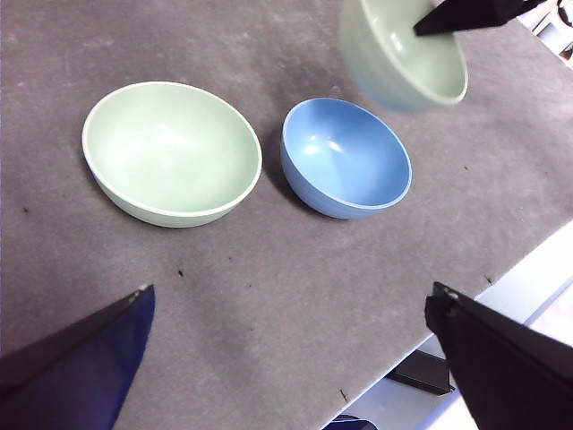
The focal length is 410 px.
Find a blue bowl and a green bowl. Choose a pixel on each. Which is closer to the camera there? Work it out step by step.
Blue bowl: pixel (346, 158), depth ≈ 45.2 cm
Green bowl: pixel (172, 151), depth ≈ 37.7 cm
Depths: 37.7 < 45.2
Closer to the camera: green bowl
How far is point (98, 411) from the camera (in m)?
0.097
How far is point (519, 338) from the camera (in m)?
0.093
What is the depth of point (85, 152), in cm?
29.3
